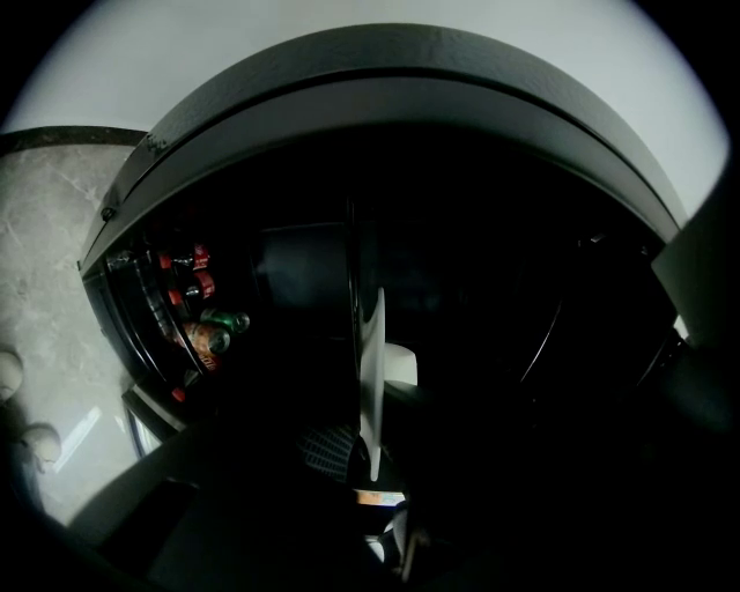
Prompt: Is the spot at (316, 302) more than 30 inches from where the picture was taken?
1) No
2) Yes
Response: 1) No

Prompt: At what distance from the camera does the spot at (219, 311) appear?
1) 19.4 inches
2) 12.8 inches
Response: 2) 12.8 inches

Prompt: Can you tell how far the spot at (293, 267) is from the camera?
1) 8.8 inches
2) 14.6 inches
Response: 2) 14.6 inches

Prompt: What's the depth of the spot at (268, 264) in this frame?
1) 14.7 inches
2) 8.7 inches
Response: 1) 14.7 inches

Prompt: Is distance camera to the spot at (273, 261) smaller than 30 inches?
1) Yes
2) No
Response: 1) Yes

Prompt: Depth to the spot at (261, 283), please.
1) 15.7 inches
2) 11.1 inches
Response: 1) 15.7 inches

